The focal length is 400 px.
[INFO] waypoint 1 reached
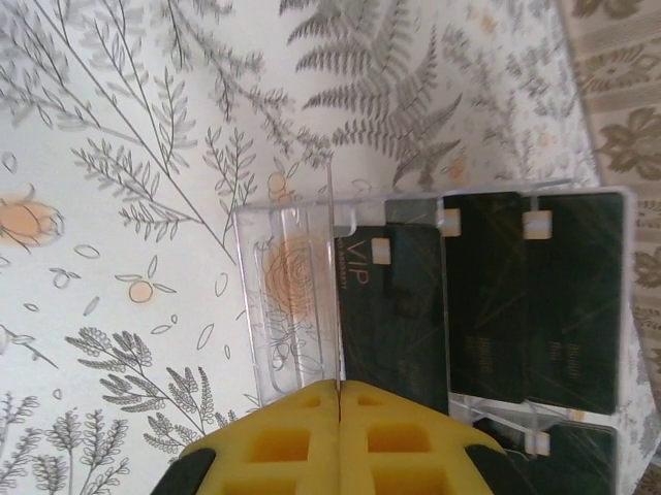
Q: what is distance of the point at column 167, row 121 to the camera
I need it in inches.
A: That's 6.5 inches.
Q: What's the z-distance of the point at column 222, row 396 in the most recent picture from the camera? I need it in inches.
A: Somewhere near 7.5 inches.
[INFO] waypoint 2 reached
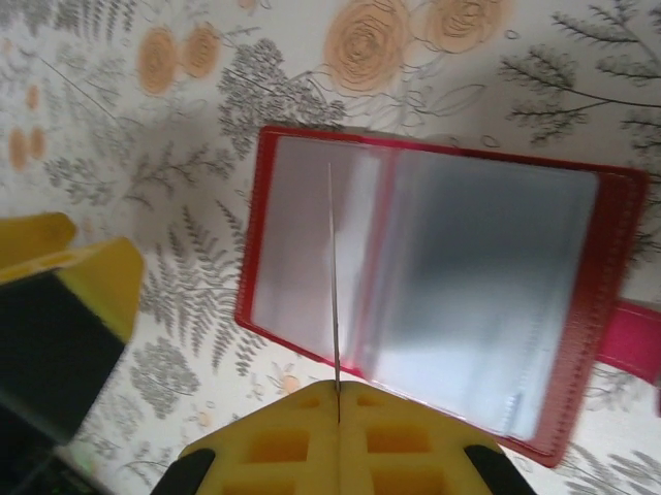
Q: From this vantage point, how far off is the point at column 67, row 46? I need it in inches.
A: Looks like 11.9 inches.
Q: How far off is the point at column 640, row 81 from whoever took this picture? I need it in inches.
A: Approximately 4.8 inches.
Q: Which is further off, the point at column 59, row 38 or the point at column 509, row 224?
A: The point at column 59, row 38 is the more distant one.
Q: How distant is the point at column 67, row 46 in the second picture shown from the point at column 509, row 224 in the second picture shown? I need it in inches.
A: approx 13.4 inches
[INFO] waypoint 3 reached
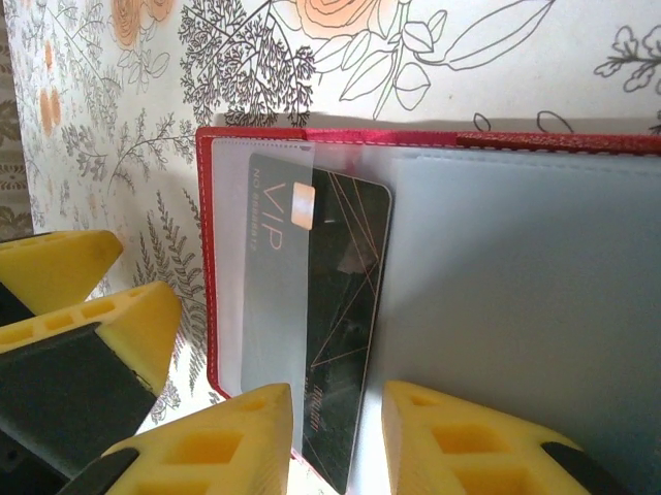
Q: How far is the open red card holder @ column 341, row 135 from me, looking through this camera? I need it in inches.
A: Approximately 3.9 inches.
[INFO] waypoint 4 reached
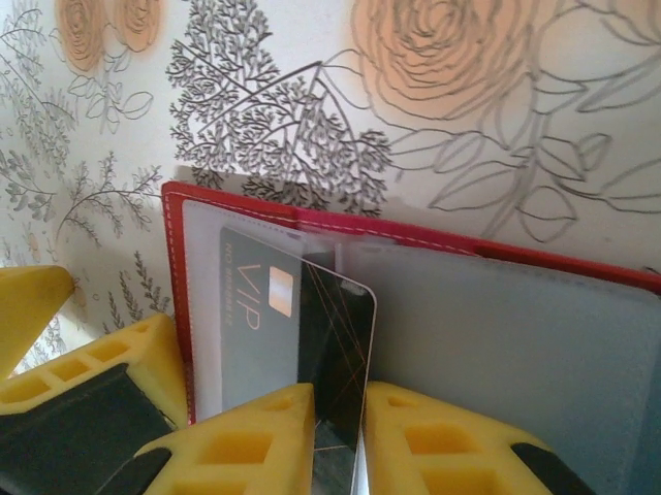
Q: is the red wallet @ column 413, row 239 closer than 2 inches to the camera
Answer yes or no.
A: No.
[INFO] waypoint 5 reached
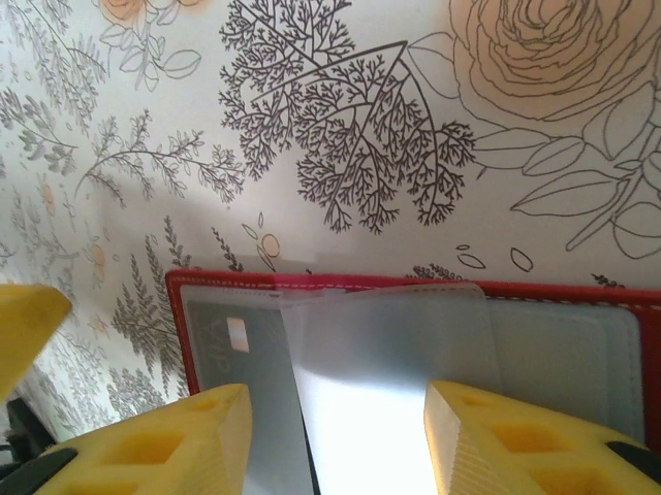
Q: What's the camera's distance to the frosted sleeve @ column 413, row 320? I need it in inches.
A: Roughly 3.7 inches from the viewpoint.
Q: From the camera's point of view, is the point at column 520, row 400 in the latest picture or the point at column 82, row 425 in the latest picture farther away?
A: Looks like the point at column 82, row 425 in the latest picture.
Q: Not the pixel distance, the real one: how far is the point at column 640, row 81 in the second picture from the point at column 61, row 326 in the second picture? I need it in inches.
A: Somewhere around 7.6 inches.
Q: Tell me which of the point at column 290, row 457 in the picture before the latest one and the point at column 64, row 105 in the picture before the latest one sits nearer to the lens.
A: The point at column 290, row 457 in the picture before the latest one is nearer the lens.
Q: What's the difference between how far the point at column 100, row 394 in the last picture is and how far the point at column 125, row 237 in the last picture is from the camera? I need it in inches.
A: Around 2.4 inches deeper.
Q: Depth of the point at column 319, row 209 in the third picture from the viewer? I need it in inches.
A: 4.3 inches or so.
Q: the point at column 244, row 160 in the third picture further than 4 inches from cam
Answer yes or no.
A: Yes.
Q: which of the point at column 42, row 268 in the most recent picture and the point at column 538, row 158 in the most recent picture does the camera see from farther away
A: The point at column 42, row 268 in the most recent picture is further.
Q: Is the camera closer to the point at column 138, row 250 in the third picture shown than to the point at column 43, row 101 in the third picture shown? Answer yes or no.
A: Yes.
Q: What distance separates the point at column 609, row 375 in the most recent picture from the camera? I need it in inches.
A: I'd say 3.0 inches.
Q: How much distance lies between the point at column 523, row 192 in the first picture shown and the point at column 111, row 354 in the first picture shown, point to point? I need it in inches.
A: 6.9 inches
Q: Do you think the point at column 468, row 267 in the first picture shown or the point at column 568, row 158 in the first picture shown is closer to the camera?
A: The point at column 468, row 267 in the first picture shown sits closer.
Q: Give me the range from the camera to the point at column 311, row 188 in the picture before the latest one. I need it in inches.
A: 4.0 inches.
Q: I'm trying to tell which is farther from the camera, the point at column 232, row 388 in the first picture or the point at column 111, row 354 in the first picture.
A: It's the point at column 232, row 388 in the first picture.
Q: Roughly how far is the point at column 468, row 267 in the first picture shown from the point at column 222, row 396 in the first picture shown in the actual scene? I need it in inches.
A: ~5.0 inches
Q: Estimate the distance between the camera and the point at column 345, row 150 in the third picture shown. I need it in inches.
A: I'd estimate 3.9 inches.
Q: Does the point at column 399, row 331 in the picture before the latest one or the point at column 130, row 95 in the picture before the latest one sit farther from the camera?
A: The point at column 130, row 95 in the picture before the latest one is farther.
